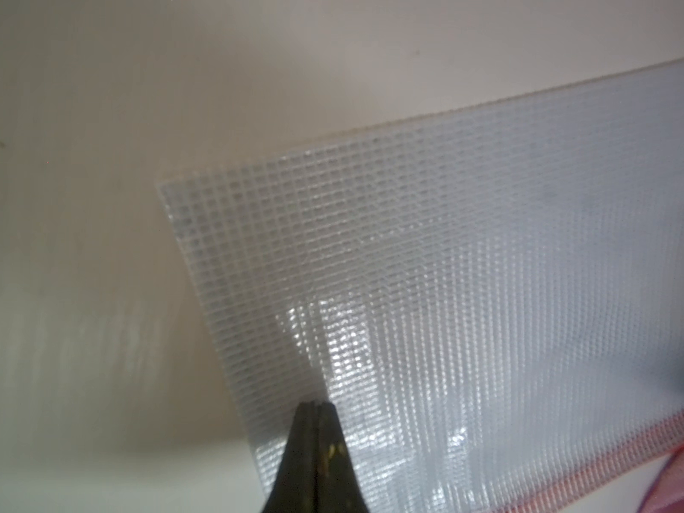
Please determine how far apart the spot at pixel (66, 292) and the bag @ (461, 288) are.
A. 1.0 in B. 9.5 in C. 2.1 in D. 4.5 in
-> D
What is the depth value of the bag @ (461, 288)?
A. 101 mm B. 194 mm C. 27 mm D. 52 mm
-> A
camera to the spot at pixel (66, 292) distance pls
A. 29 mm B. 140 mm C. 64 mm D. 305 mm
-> C
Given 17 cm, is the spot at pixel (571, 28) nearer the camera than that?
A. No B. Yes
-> B
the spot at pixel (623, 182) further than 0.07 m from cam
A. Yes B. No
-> A
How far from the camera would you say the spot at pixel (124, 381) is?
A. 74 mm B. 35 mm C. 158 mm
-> A
